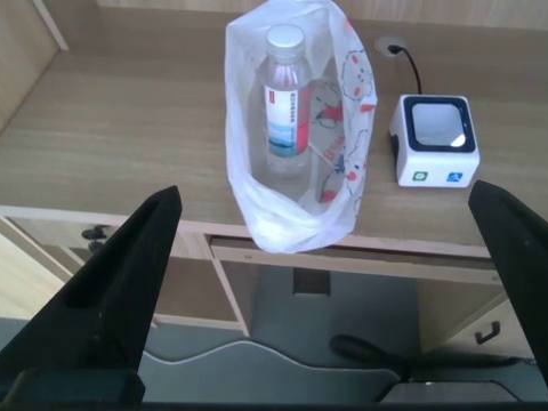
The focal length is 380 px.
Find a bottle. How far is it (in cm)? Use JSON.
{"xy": [284, 70], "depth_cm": 37.2}
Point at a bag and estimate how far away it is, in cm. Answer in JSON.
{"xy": [297, 226], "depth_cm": 40.2}
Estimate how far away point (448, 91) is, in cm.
60.4
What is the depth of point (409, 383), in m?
1.01
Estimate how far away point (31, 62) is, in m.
0.60
